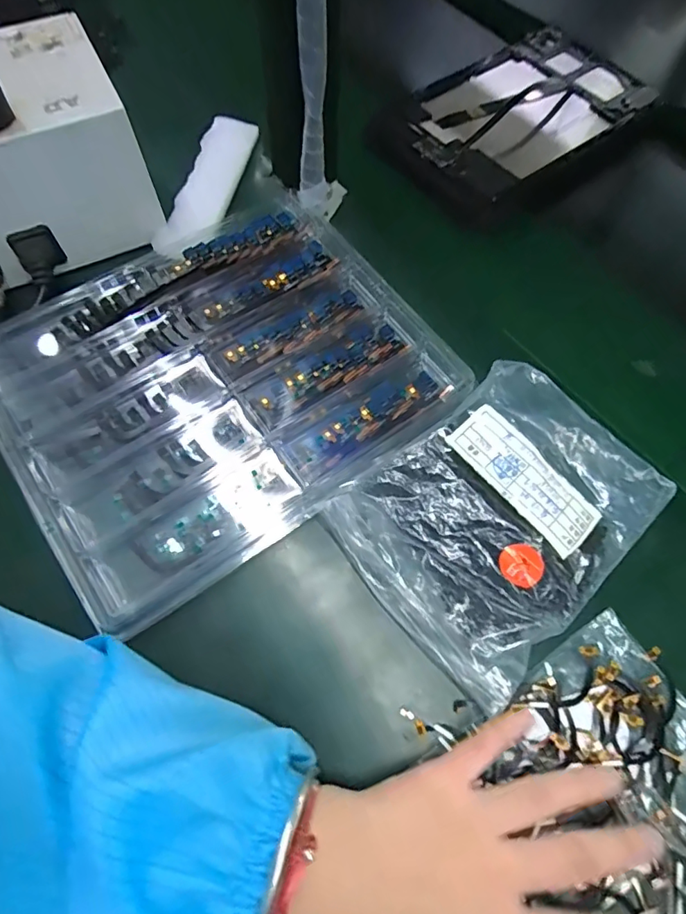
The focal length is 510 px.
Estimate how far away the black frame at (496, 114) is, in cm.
47.4
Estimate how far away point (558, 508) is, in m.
0.291
